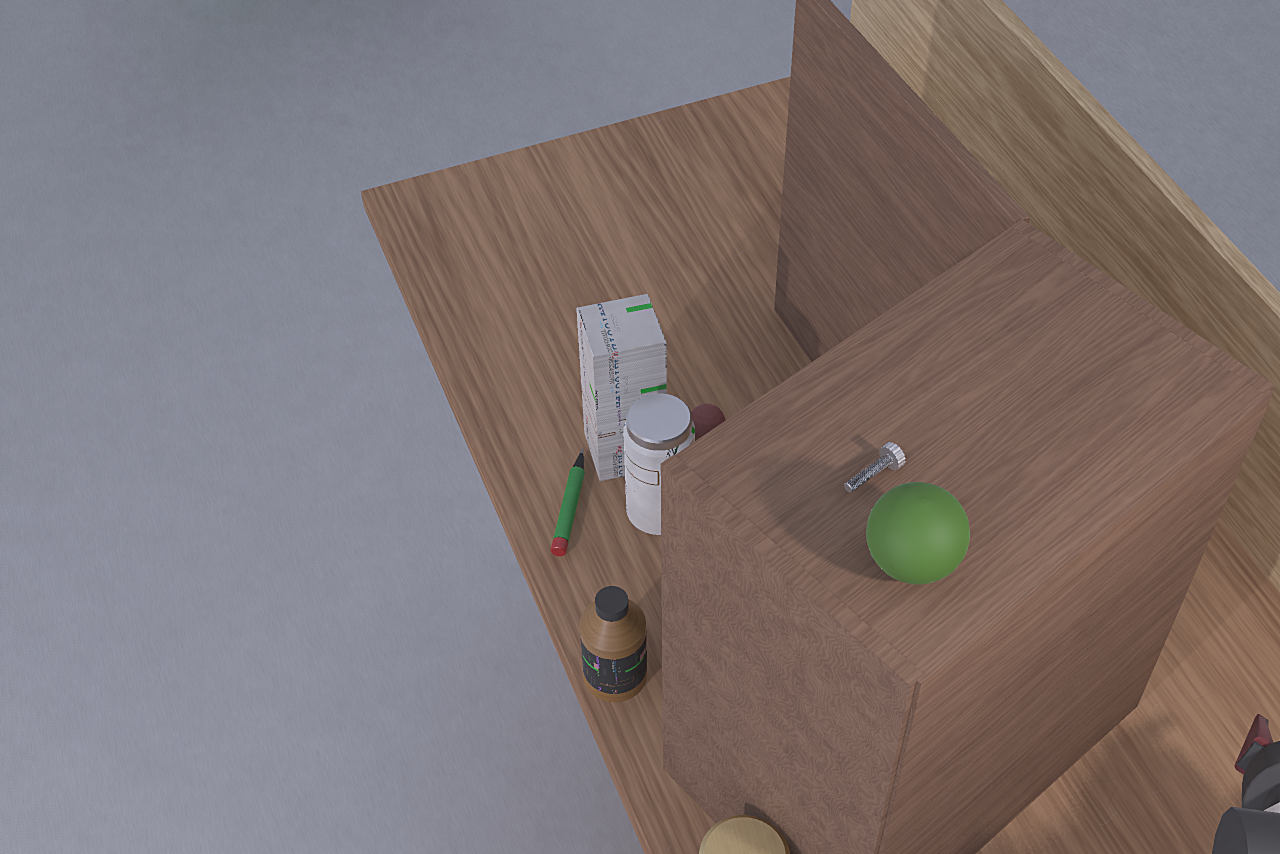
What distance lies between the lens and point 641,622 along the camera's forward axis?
1.448m

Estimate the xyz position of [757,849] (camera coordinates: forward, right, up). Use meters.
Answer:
(1.285, 0.095, -0.342)

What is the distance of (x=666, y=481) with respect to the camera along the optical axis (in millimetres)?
1127

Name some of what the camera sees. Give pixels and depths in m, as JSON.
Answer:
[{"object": "box", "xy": [617, 372], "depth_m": 1.554}]

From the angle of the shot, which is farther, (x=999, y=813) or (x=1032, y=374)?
(x=999, y=813)

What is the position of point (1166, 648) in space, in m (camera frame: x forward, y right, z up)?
(1.531, 0.507, -0.213)

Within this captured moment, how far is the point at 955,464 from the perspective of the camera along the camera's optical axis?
3.658 feet

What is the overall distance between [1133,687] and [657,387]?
0.530 meters

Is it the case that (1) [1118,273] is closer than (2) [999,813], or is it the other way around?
(2) [999,813]

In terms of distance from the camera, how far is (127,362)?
2.819 m

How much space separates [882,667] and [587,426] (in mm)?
713

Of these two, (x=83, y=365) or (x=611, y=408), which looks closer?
(x=611, y=408)

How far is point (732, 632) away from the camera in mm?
1173

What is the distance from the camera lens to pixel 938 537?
100.3 cm

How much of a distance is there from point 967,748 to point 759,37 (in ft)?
8.159

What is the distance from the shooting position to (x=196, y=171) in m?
3.153

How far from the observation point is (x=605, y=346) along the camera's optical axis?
153.5 centimetres

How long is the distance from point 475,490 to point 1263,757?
1627 millimetres
